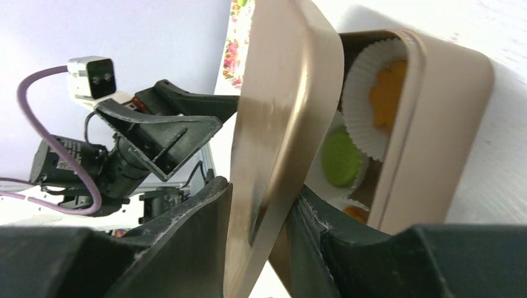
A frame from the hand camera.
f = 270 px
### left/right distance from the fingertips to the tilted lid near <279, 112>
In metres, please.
right by 0.011 metres

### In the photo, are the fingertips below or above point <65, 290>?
above

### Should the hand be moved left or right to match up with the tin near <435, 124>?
right

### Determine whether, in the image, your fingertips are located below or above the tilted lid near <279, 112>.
below

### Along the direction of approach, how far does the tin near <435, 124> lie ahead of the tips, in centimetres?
0.6 centimetres

